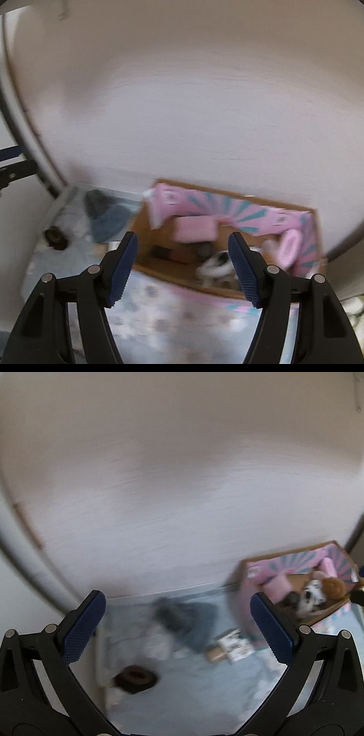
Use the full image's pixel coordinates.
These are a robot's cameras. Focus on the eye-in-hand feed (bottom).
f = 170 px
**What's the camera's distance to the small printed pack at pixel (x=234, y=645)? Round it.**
30 centimeters

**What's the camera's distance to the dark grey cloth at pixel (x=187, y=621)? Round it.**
32 centimeters

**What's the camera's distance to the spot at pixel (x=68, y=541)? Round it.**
24 centimeters

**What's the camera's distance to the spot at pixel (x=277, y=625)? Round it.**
7 centimeters

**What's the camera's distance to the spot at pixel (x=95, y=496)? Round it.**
20 centimeters

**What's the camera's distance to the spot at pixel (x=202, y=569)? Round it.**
35 centimeters

